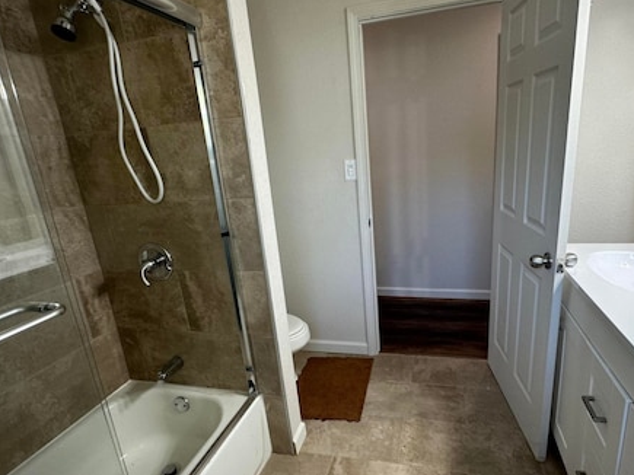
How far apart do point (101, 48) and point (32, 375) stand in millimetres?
1288

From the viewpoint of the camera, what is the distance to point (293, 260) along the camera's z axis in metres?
2.42

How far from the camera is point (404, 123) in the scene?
288 centimetres

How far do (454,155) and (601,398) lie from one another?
2.16 meters

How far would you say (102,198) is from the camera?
1.68 meters

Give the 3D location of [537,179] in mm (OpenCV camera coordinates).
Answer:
(881, -225, 1349)

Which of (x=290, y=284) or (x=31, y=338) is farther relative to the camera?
(x=290, y=284)

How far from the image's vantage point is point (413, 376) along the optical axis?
209cm

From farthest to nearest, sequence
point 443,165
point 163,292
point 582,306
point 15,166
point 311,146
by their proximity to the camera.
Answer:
point 443,165 → point 311,146 → point 163,292 → point 15,166 → point 582,306

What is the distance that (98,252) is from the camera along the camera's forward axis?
176cm

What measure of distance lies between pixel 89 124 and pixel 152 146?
325 mm

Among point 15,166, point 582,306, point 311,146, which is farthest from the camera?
point 311,146

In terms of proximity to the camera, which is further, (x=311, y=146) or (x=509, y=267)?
(x=311, y=146)

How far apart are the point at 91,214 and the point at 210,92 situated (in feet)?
2.78

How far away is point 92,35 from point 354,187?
1351 millimetres

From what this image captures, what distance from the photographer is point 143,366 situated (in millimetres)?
1832

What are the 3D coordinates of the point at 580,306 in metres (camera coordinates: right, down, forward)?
(0.92, 0.24, 1.15)

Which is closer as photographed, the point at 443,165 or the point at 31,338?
the point at 31,338

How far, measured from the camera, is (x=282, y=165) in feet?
7.42

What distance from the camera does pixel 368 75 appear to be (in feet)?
9.47

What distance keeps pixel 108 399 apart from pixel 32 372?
364 millimetres

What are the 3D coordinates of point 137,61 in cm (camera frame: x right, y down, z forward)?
(-66, -65, 144)

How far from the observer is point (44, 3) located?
1.55 m
